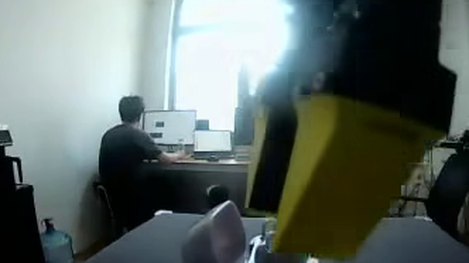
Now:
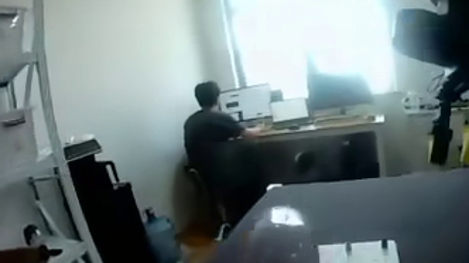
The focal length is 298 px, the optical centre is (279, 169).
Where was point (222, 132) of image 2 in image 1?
[138, 152]
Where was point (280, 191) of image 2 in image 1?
[169, 221]
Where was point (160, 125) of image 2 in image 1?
[79, 131]
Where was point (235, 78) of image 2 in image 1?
[165, 99]
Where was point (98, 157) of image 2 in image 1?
[7, 151]
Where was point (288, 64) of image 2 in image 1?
[221, 95]
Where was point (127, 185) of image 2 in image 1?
[29, 188]
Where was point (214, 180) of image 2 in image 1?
[121, 201]
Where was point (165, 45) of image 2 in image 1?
[104, 50]
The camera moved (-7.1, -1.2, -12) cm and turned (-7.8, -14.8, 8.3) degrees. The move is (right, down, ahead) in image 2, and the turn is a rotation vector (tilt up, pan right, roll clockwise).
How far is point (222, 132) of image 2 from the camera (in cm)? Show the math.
In image 1: (138, 152)
Lens distortion: too large to triangulate
Estimated depth ≈ 219.1 cm
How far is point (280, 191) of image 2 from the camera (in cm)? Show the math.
In image 1: (169, 221)
Lens distortion: too large to triangulate
Estimated depth ≈ 85.2 cm
